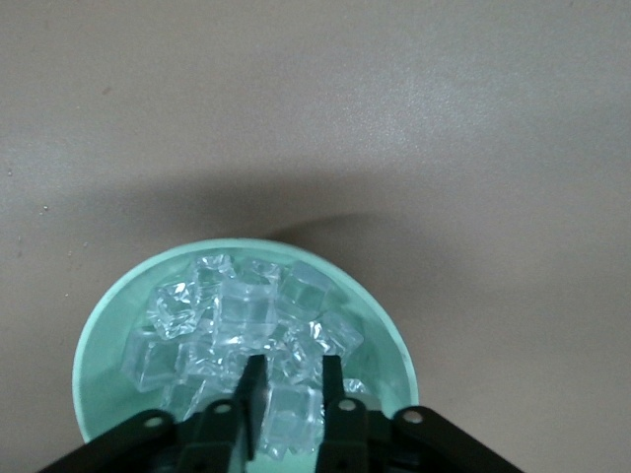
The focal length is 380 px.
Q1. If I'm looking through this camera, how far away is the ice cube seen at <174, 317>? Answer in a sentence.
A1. Looking through the camera, the ice cube seen at <174, 317> is about 17.3 cm away.

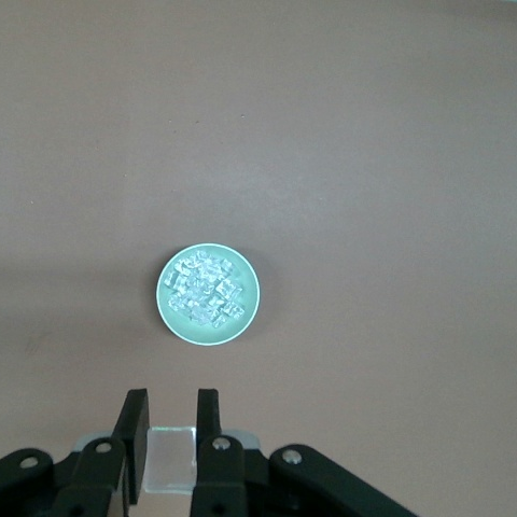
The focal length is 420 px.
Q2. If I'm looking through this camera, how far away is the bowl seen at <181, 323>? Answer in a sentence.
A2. Looking through the camera, the bowl seen at <181, 323> is about 57.4 cm away.

